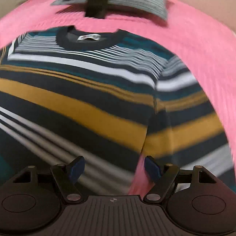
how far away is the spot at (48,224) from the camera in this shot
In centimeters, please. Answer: 3.9 cm
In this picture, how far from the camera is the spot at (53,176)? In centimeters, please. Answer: 7.5 cm
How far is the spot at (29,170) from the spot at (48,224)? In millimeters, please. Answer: 46 mm
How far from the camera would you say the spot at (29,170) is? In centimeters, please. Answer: 7.3 cm
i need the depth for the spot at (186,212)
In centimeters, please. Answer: 4.5 cm
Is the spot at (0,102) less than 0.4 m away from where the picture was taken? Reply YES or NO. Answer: YES
